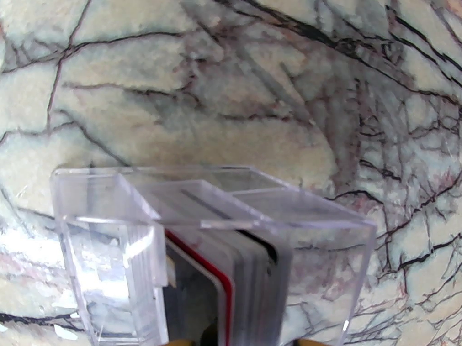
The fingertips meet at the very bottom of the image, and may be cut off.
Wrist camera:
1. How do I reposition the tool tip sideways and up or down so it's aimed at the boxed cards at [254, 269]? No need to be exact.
left by 0 cm; up by 3 cm
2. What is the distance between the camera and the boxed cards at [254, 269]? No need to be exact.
8 cm
